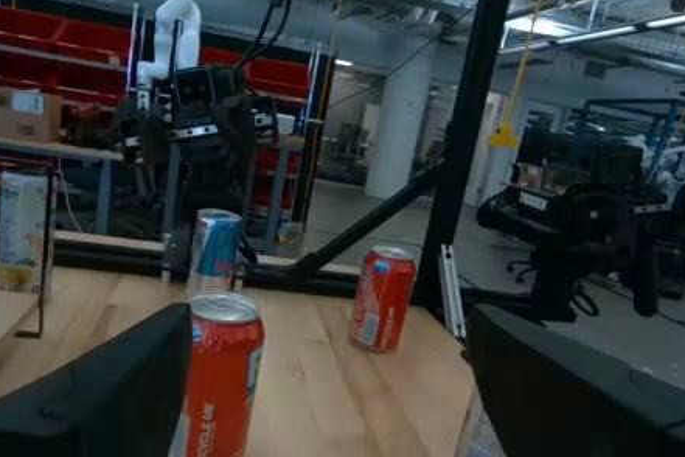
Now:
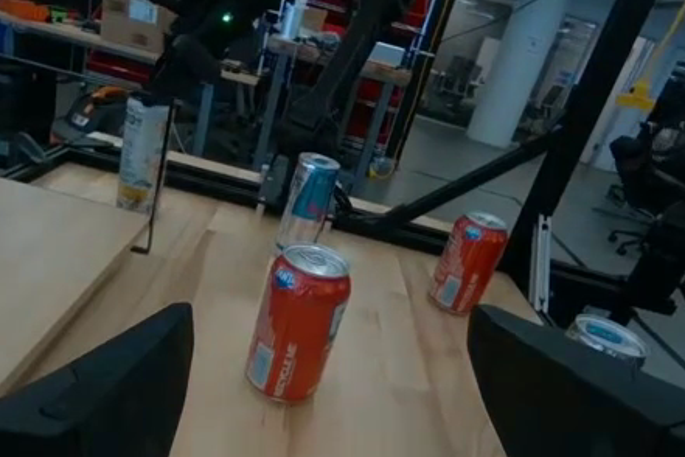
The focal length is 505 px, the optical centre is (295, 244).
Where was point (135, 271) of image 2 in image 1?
[26, 356]
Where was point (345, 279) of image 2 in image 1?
[257, 322]
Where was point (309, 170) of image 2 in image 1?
[210, 225]
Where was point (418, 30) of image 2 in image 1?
[305, 100]
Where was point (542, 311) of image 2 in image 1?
[461, 336]
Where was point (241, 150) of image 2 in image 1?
[147, 231]
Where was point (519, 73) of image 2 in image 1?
[401, 132]
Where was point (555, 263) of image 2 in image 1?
[464, 290]
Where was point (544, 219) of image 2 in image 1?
[446, 248]
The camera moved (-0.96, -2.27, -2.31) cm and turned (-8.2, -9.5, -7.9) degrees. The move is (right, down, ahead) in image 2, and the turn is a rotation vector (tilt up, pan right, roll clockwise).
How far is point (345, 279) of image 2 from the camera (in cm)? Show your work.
Same point in image 1: (257, 322)
Lens distortion: small
Without the rotation = (257, 322) rotated by (8.2, 9.5, 7.9) degrees = (335, 249)
Shift in y = 249 - 279 = -30 px
Pixels from centre = 249 - 244 = 5 px
Depth = (focal length * move down - pixels from centre * move ahead) / shift = (505 * (-2.27) - 5 * (-2.31)) / (-30) = (-1146.35 - (-11.55)) / (-30) = -1134.8 / (-30) = 37.8 cm
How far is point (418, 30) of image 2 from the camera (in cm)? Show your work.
Same point in image 1: (305, 100)
Lens distortion: small
Without the rotation = (305, 100) rotated by (8.2, 9.5, 7.9) degrees = (419, 23)
Shift in y = 23 - 30 = -7 px, too small to triangulate
Depth by eye ≈ 349.3 cm
